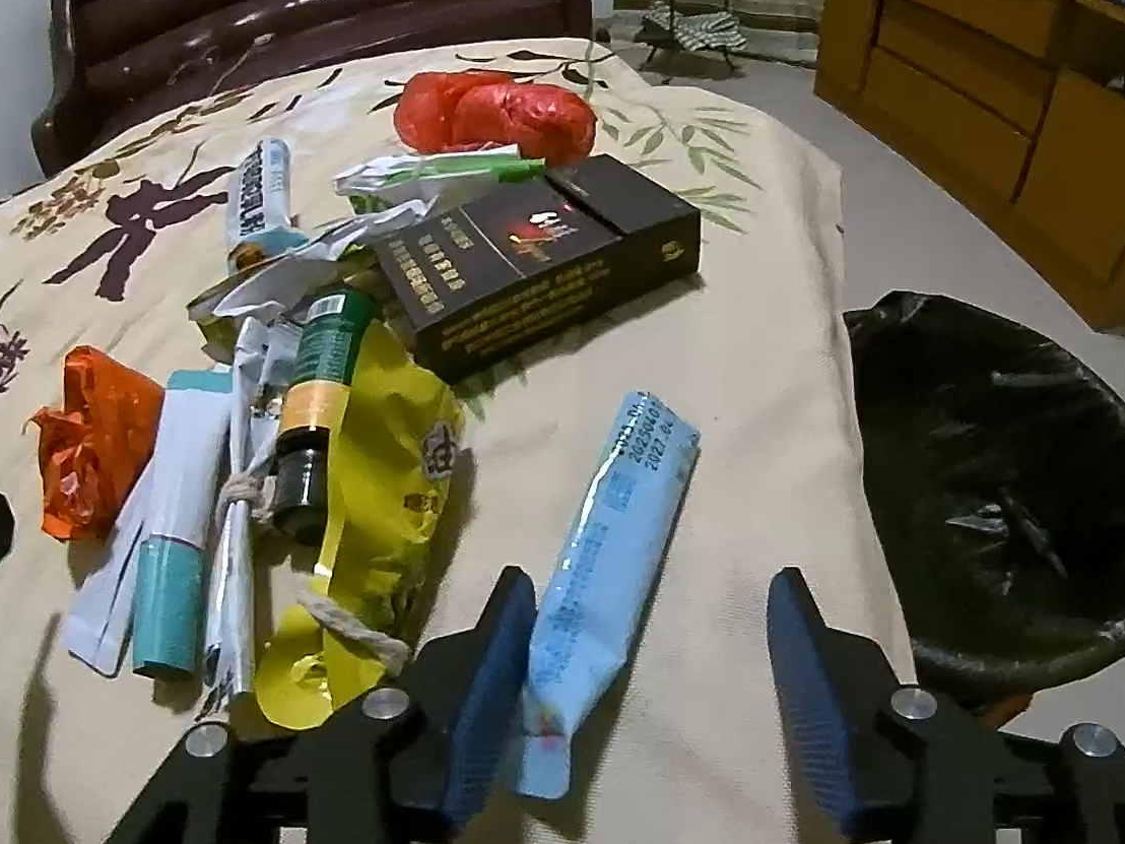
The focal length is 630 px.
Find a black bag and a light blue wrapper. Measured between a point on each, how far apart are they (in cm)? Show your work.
Black bag: at (1028, 519), depth ≈ 35.3 cm
Light blue wrapper: at (615, 542), depth ≈ 11.9 cm
Difference across the image ≈ 25.3 cm
Depth difference = 35.3 - 11.9 = 23.4 cm
Total distance = √(difference across the image² + depth difference²) = √(25.3² + 23.4²) = 34.5 cm
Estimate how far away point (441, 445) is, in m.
0.12
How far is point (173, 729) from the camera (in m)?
0.10
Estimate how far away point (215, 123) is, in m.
0.37
